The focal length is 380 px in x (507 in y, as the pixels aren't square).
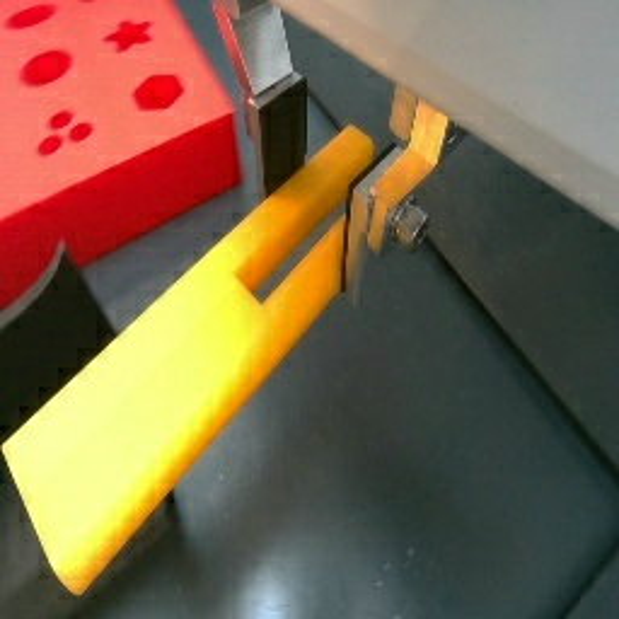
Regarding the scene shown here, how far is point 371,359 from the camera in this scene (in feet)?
0.780

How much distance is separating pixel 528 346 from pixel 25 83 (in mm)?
379

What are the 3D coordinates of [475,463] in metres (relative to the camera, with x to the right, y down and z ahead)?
(0.097, 0.065, 0.210)

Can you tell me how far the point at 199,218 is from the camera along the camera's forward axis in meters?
0.288

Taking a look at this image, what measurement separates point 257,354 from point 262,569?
10.8 centimetres

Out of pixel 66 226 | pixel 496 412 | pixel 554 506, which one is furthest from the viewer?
pixel 66 226

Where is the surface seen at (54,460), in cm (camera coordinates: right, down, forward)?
(-6.9, 3.2, 10.5)

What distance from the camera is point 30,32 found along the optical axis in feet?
1.009

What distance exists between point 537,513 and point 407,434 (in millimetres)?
73

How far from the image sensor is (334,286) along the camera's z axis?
14.4cm

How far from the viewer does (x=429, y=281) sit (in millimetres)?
262

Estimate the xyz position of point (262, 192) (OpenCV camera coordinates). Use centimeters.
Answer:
(-1.7, -3.7, 15.9)

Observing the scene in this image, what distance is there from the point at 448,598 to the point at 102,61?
1.163 feet

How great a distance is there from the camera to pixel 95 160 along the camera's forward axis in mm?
242

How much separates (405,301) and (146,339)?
0.180 metres

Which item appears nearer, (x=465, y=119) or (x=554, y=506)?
(x=465, y=119)

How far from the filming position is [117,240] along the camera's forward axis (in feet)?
0.893

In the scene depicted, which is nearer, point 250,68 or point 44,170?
point 250,68

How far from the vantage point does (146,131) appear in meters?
0.254

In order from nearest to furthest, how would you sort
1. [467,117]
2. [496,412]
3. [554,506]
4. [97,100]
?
[467,117], [554,506], [496,412], [97,100]

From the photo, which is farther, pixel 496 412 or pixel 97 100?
pixel 97 100

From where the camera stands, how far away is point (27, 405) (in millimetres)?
215

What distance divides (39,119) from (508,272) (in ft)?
1.061
